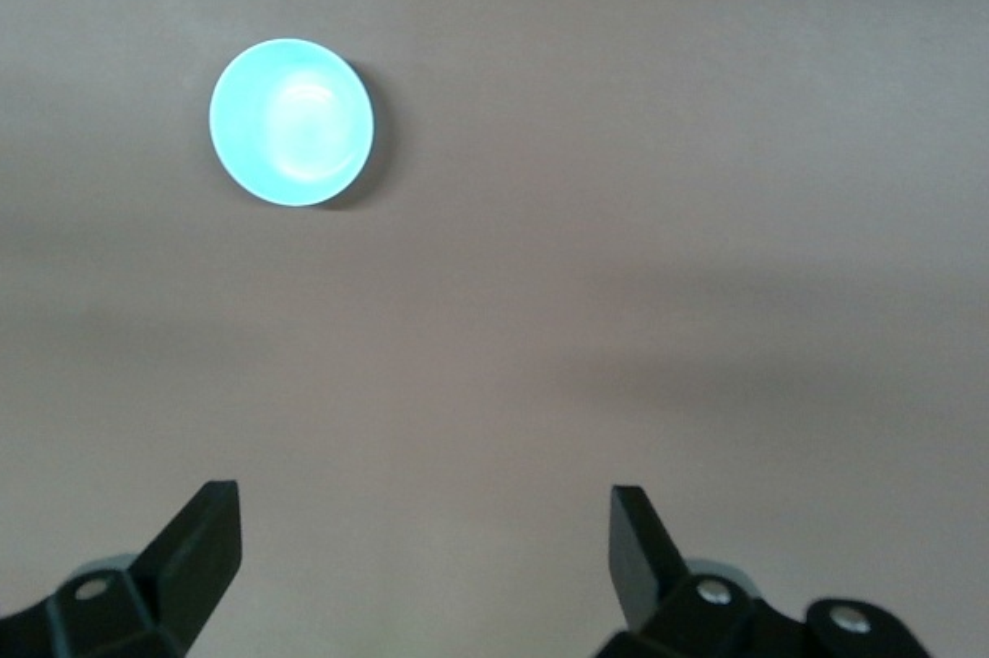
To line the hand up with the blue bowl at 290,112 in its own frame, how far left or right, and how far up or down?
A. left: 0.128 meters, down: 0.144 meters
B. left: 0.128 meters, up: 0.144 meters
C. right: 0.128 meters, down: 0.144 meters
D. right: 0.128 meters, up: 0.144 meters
B
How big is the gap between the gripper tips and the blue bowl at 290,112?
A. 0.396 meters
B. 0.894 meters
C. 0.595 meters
A
